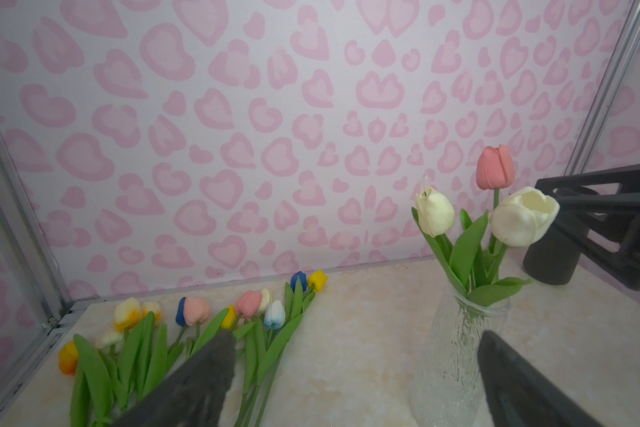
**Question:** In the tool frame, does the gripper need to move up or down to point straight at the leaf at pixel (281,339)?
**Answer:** down

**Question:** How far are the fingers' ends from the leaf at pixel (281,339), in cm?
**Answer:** 35.4

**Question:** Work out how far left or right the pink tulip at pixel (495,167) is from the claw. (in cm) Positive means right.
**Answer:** +14.9

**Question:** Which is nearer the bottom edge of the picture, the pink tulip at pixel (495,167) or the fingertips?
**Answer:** the fingertips

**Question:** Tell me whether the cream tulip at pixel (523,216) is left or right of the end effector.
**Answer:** right

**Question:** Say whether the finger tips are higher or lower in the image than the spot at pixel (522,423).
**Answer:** higher

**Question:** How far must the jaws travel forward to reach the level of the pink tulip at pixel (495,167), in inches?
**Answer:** 7.2

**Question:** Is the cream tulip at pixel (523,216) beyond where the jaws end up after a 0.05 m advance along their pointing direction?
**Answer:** yes

